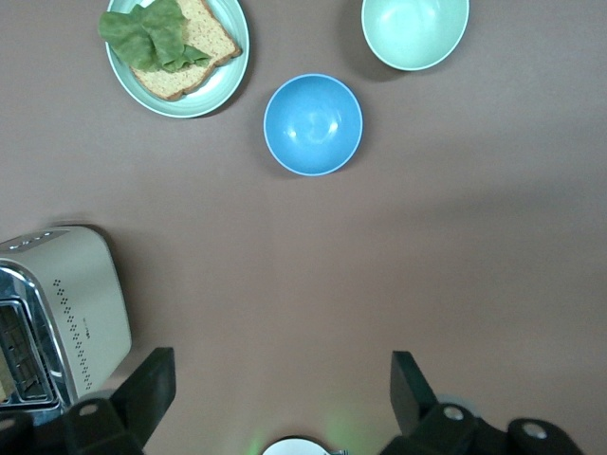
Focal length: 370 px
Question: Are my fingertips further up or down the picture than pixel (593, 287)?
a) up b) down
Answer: b) down

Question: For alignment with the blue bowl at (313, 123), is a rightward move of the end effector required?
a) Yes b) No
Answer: a) Yes

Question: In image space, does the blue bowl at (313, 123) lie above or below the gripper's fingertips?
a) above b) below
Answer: a) above

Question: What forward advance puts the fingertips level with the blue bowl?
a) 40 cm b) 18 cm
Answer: a) 40 cm

